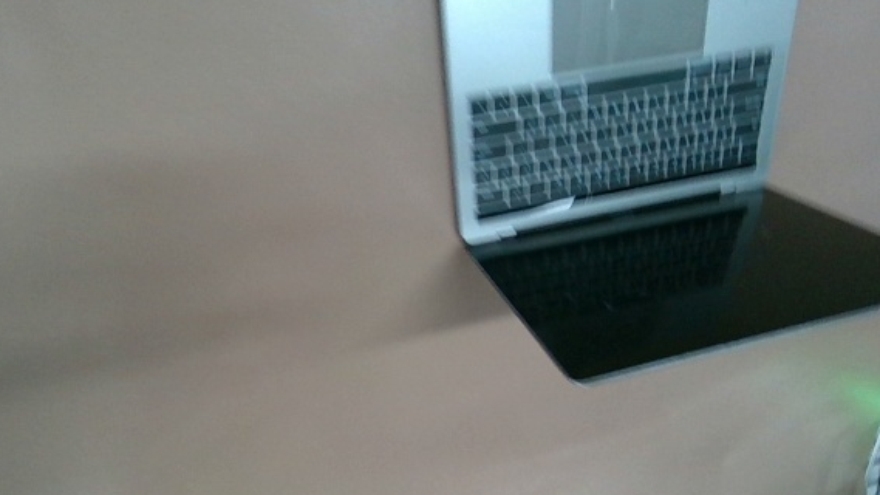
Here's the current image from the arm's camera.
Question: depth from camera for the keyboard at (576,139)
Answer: I'd say 50.1 centimeters.

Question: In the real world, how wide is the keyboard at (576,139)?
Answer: Somewhere near 9.5 centimeters.

